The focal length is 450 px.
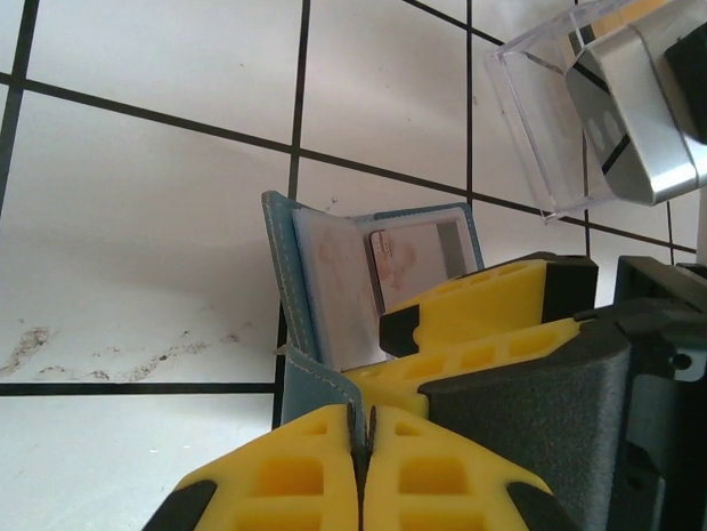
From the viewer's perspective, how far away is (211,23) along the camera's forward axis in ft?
0.609

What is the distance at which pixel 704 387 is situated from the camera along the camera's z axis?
0.084 m

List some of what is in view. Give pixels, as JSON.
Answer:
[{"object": "yellow-gold card", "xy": [632, 5]}]

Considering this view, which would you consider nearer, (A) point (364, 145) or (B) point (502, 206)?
(A) point (364, 145)

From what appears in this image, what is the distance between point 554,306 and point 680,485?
0.226ft

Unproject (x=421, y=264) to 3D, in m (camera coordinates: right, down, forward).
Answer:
(0.032, 0.000, 0.213)

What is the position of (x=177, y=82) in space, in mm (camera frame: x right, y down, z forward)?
(-69, -71, 176)

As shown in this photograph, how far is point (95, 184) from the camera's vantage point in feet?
0.518

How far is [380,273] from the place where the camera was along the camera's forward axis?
19.8cm

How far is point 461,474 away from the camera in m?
0.067

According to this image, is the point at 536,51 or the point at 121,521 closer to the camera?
the point at 121,521

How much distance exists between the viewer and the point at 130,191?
6.42 inches

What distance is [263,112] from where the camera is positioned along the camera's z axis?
0.630 ft

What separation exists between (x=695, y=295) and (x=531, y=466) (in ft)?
0.184

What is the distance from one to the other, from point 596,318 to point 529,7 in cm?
26.9

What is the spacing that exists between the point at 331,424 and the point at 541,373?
4.0cm

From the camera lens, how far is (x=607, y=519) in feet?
0.281

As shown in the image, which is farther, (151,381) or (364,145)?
(364,145)
